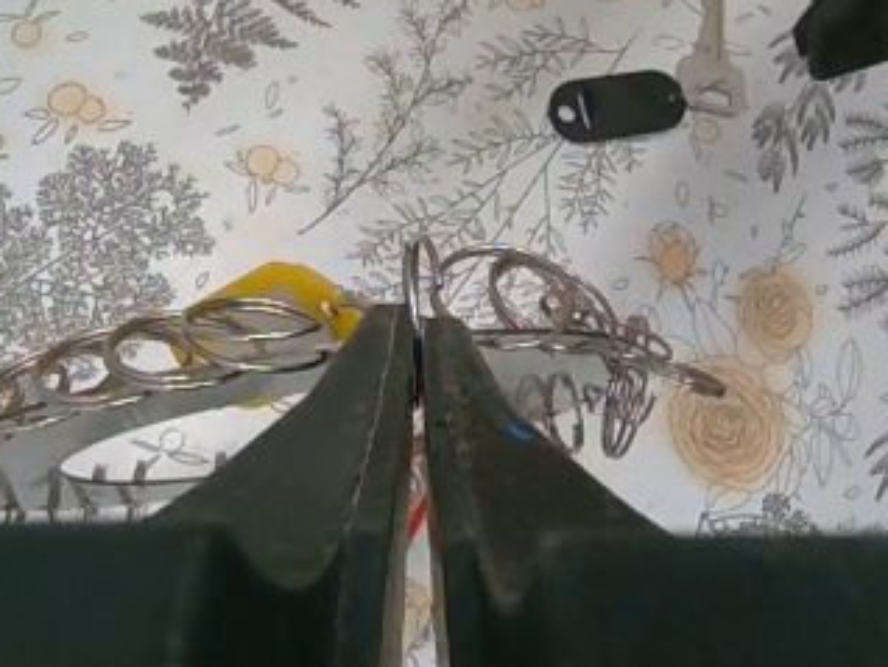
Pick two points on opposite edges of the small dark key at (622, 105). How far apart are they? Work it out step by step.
True size ≈ 4.8 cm
Opposite edges: (550, 115), (686, 98)
Size in the image = √((686 − 550)² + (115 − 98)²) = 137 px
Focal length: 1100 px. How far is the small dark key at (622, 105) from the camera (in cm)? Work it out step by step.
Depth = focal length × true size ÷ size in the image = 1100 × 4.8 ÷ 137 = 38.5 cm
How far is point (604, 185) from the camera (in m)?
0.356
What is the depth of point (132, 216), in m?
0.317
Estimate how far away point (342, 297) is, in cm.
30.8
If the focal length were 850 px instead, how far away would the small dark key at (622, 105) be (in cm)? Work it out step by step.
Depth = focal length × true size ÷ size in the image = 850 × 4.8 ÷ 137 = 29.8 cm
